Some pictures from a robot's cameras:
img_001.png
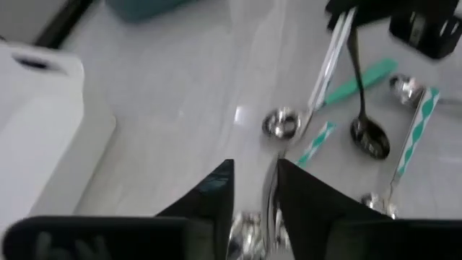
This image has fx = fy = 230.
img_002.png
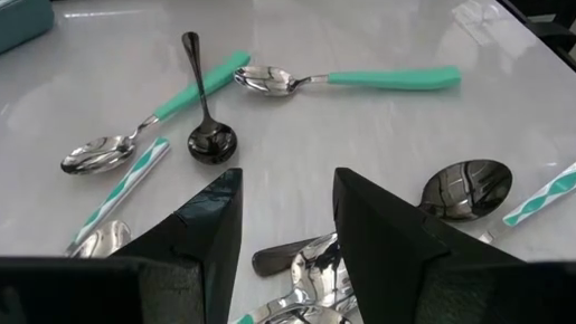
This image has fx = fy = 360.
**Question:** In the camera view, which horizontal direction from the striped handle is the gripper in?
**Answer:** left

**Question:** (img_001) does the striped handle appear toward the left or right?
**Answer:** right

